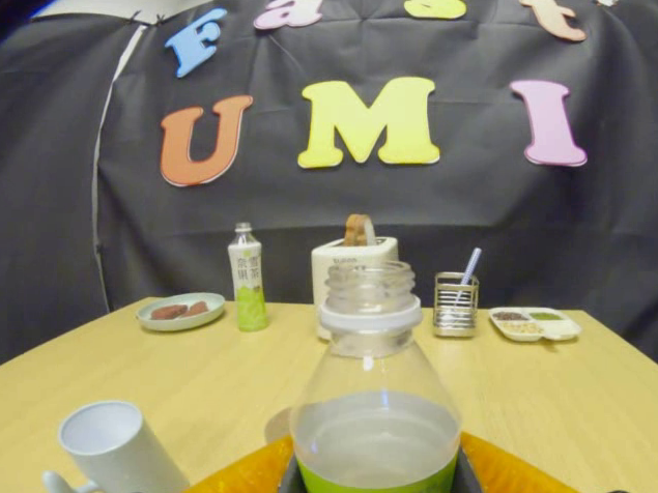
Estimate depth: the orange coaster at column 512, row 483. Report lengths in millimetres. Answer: In this image, the depth of the orange coaster at column 512, row 483 is roughly 64 mm.
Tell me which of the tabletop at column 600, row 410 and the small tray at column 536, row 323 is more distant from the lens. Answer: Seen from the camera, of the tabletop at column 600, row 410 and the small tray at column 536, row 323 the further one is the small tray.
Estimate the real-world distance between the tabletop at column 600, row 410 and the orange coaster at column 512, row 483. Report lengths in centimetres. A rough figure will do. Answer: Measured in 3D, the distance from the tabletop at column 600, row 410 to the orange coaster at column 512, row 483 is 29 cm.
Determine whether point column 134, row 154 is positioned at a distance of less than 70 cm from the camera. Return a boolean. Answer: False
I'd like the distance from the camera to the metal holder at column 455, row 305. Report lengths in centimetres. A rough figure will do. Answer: The metal holder at column 455, row 305 has a depth from the camera of 50 cm.
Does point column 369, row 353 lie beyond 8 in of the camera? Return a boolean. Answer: False
